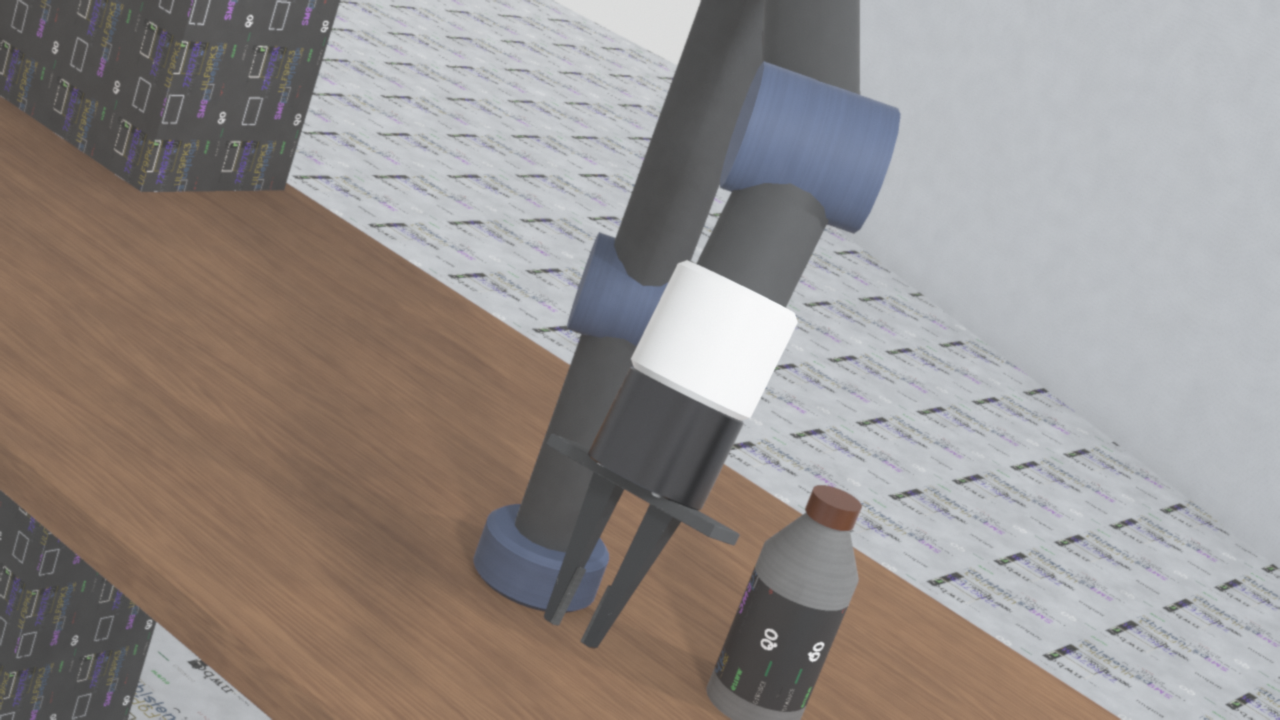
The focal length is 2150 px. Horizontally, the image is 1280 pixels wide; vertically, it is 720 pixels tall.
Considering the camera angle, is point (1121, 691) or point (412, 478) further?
point (1121, 691)

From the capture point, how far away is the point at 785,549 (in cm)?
122.0

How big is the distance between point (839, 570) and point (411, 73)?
443.2 cm

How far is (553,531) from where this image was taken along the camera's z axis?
1.283 meters

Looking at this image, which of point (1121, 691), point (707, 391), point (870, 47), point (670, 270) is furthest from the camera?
point (870, 47)

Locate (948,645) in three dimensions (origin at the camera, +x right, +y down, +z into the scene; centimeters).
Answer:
(20.7, 19.2, 144.2)

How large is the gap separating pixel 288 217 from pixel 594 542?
870mm

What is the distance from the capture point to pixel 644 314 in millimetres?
1229

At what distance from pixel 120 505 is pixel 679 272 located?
0.434 metres

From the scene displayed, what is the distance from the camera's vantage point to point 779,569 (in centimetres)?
121.6

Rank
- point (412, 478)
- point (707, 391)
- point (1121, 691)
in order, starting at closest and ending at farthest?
1. point (707, 391)
2. point (412, 478)
3. point (1121, 691)

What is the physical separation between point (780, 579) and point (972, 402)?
3397 millimetres

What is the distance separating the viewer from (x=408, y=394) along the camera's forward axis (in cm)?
152.6

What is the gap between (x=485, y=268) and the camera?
14.076 ft

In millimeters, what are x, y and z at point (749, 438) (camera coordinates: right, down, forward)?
(199, 143, 3912)

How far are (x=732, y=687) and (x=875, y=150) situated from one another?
1.352 ft

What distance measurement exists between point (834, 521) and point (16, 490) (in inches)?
18.73

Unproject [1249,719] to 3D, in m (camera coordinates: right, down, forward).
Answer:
(0.992, 0.585, 3.499)

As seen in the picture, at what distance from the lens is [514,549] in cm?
127.8

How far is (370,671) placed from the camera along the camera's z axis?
115.7cm

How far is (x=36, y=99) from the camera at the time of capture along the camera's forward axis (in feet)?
5.891

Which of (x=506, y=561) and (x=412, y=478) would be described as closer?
(x=506, y=561)

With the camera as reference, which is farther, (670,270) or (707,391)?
(670,270)
